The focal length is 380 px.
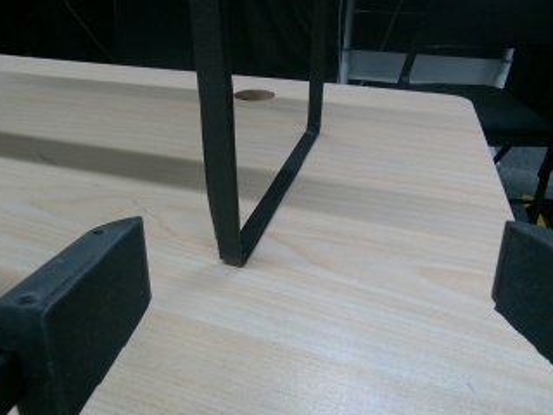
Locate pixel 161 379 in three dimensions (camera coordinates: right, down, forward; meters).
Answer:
(-0.017, 0.026, 0.057)

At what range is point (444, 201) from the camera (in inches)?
4.03

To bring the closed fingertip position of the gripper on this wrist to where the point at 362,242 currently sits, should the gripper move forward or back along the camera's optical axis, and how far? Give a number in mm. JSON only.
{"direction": "back", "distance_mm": 26}

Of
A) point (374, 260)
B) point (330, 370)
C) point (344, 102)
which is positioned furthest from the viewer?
point (344, 102)

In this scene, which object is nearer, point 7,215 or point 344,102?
point 7,215

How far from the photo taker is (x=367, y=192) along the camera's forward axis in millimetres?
106

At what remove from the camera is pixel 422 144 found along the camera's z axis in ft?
0.454

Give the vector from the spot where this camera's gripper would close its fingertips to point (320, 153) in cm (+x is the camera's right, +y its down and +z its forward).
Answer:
(0.4, -2.6, 2.0)

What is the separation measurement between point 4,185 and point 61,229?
36mm

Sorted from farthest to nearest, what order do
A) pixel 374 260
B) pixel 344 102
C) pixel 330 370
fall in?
pixel 344 102 > pixel 374 260 > pixel 330 370

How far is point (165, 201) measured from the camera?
0.338 ft

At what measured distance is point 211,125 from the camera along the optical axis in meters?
0.061

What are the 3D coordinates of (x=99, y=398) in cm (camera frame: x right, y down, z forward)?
(-2.5, 2.7, 5.4)

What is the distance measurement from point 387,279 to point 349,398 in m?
0.028

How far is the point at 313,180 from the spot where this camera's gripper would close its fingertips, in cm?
1.5

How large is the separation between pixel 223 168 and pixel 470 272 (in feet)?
0.180

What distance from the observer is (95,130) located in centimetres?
15.2

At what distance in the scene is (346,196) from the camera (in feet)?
0.345

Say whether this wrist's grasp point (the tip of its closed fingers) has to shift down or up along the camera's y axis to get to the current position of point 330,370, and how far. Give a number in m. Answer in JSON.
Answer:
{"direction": "down", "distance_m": 0.019}

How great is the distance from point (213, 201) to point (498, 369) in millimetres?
54

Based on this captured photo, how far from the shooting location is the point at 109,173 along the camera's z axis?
0.387ft

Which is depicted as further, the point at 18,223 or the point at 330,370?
the point at 18,223

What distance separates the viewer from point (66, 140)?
14.2 cm

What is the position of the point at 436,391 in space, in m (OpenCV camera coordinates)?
(0.024, 0.027, 0.054)

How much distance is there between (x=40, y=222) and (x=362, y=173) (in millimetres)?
90

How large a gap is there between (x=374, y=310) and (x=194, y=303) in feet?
0.109

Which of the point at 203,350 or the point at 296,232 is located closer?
the point at 203,350
